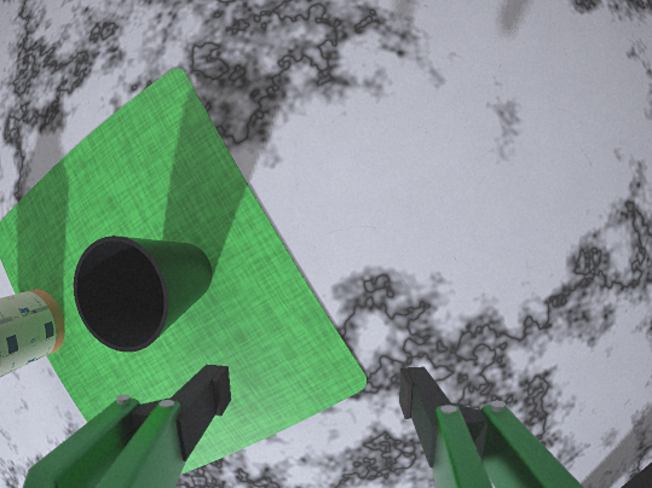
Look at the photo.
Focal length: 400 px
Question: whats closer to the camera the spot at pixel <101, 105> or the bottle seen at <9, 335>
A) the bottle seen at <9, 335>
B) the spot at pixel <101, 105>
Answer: A

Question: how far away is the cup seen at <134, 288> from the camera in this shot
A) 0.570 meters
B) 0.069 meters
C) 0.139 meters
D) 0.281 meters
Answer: D

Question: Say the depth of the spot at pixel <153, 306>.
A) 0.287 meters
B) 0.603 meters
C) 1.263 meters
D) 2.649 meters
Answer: A

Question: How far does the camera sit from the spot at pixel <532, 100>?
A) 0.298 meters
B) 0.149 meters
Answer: A

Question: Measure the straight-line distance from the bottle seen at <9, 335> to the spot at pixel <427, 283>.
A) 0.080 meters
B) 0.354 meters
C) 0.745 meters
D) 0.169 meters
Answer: B

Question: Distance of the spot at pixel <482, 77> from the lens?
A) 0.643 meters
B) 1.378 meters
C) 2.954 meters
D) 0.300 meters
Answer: D

